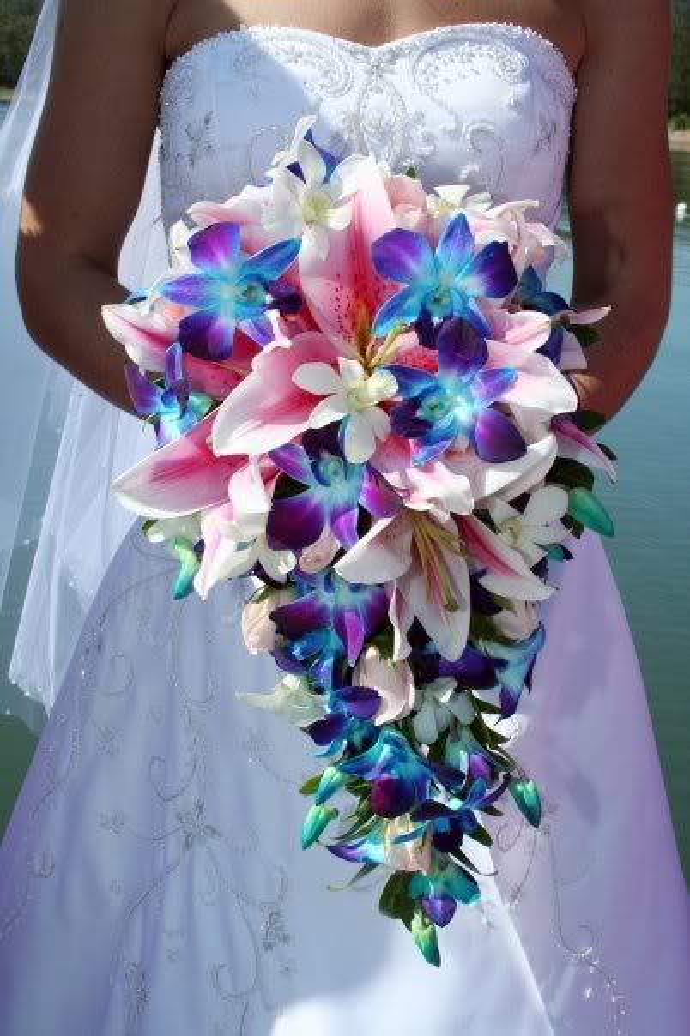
[request] Please determine how far apart the purple orchid located at (x=440, y=275) and the blue orchid located at (x=457, y=400) are. Answer in metres.
[reply] approximately 0.08m
[request] Give me the range from the camera to the purple orchid located at (x=440, y=275). Answer in metres.
[reply] approximately 1.55m
[request] camera to the spot at pixel (x=211, y=239) distance pls
Answer in metres.
[reply] approximately 1.56m
[request] what is distance of the blue orchid located at (x=457, y=400) to the camera
Answer in metres.
[reply] approximately 1.53m
[request] distance from camera to the white orchid located at (x=309, y=194), in metres?
[reply] approximately 1.58m
[request] Give me the depth of the cascading bouquet located at (x=371, y=482). Answer in metres.
[reply] approximately 1.53m
[request] How far is the spot at pixel (x=452, y=702) from me, looking through this camera, in metres?
[reply] approximately 1.64m
